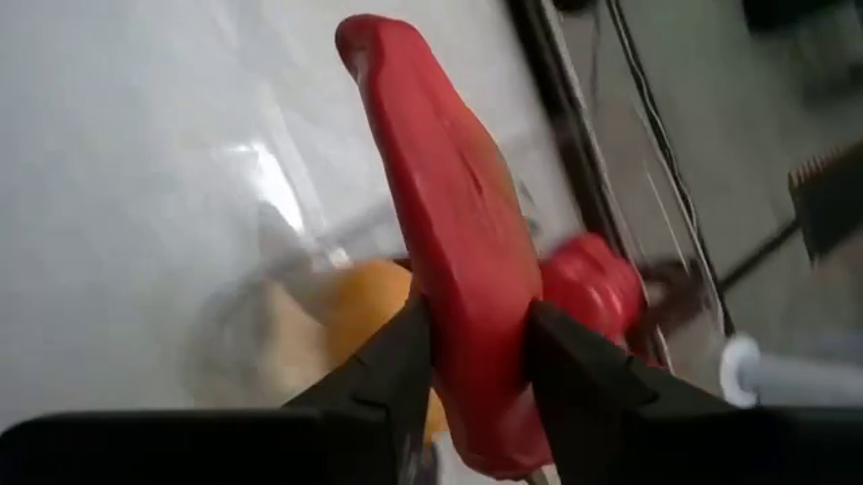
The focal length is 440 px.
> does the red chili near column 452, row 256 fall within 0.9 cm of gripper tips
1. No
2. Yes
1
